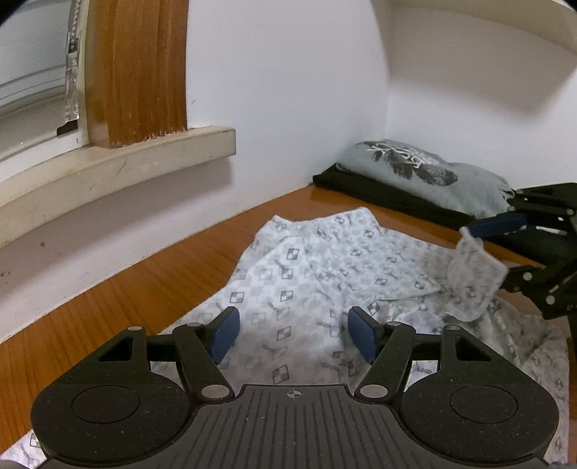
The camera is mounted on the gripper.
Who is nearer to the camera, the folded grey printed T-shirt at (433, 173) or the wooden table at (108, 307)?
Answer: The wooden table
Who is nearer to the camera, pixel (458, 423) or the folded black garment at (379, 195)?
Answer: Pixel (458, 423)
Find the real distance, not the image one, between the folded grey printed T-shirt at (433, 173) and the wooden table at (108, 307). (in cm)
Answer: 47.4 centimetres
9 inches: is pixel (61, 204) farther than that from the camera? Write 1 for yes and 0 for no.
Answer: 0
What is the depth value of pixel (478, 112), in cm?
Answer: 48.6 centimetres
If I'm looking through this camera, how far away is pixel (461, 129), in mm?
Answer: 535 millimetres
